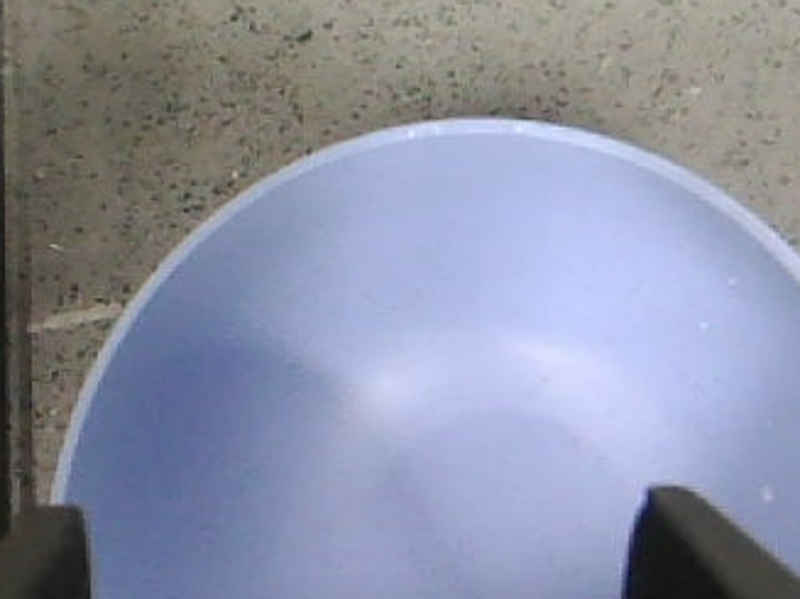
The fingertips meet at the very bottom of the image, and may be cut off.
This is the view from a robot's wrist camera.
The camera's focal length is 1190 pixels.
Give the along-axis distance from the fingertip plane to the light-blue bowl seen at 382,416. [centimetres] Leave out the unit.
15.1
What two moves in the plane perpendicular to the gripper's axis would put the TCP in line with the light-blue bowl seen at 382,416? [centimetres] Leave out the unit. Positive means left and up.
-0.5, -6.3
